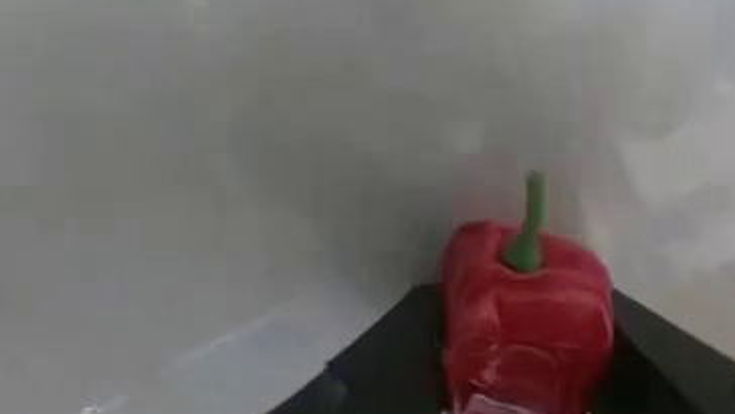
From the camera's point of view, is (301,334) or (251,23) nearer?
(251,23)

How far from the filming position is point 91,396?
0.12m

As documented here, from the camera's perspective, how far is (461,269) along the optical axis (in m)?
0.09

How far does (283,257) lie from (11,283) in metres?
0.04

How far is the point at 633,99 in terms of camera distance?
9.4 centimetres

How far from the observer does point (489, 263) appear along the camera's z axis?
0.09 m

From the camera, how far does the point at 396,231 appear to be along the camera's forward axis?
0.10 meters

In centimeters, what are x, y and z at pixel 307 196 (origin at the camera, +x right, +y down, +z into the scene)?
(-0.9, -0.2, 10.1)

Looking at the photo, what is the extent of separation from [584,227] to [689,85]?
28 mm

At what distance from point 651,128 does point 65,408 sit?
0.360 ft

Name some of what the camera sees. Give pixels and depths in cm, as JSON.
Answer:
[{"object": "red pepper", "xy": [526, 332], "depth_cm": 8.4}]

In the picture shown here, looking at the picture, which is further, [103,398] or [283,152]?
[103,398]

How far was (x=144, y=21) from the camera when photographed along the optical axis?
0.288 ft

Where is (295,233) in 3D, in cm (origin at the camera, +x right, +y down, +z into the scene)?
(-1.1, 0.4, 10.5)

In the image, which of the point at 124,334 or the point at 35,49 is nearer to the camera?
the point at 35,49

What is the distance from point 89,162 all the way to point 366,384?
53 millimetres

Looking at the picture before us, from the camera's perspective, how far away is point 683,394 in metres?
0.07

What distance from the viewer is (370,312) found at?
0.11 meters
